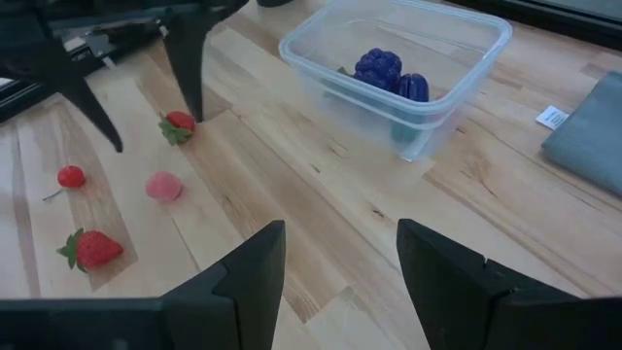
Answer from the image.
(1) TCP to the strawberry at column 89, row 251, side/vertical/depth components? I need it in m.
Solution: 0.210 m to the left, 0.105 m down and 0.143 m forward.
